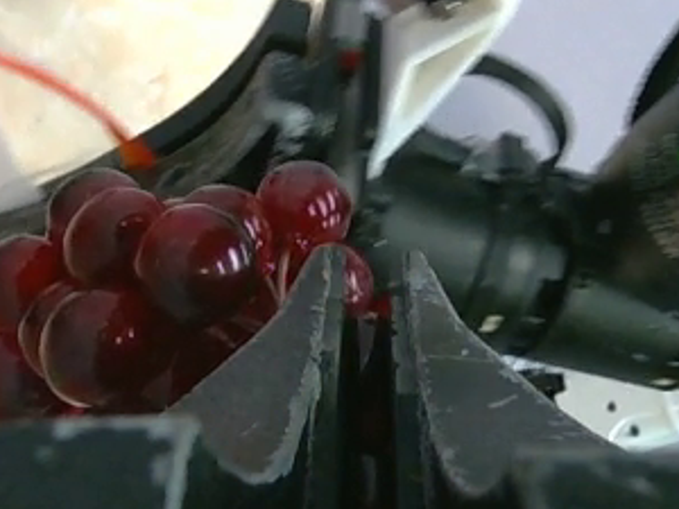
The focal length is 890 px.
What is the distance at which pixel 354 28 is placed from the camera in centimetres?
21.9

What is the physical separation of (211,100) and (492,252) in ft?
0.274

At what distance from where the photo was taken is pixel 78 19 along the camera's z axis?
57.9cm

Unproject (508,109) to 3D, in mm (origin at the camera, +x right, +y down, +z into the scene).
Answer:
(166, -143, 858)

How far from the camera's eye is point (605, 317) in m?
0.235

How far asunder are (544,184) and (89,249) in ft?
0.420

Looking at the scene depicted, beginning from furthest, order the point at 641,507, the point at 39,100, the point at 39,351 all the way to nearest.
the point at 39,100 > the point at 39,351 > the point at 641,507

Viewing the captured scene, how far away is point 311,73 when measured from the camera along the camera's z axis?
202mm

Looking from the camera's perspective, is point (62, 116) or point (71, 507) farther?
point (62, 116)

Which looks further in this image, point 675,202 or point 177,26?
point 177,26

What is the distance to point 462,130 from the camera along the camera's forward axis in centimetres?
88.9

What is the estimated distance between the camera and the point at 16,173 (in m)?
0.514

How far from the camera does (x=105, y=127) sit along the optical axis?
56.9cm

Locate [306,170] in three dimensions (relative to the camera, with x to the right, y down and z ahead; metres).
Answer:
(-0.006, -0.015, 0.159)

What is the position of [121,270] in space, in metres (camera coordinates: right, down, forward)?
(-0.037, 0.002, 0.152)

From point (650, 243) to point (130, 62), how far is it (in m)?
0.470

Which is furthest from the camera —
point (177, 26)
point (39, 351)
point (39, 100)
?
point (177, 26)

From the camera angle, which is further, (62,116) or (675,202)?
(62,116)

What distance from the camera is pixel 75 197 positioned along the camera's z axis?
16.6 centimetres

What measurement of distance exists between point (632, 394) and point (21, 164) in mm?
389

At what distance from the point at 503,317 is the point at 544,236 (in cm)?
2.4

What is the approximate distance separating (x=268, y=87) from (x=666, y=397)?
0.408m

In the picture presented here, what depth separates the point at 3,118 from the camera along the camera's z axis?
51.6 cm
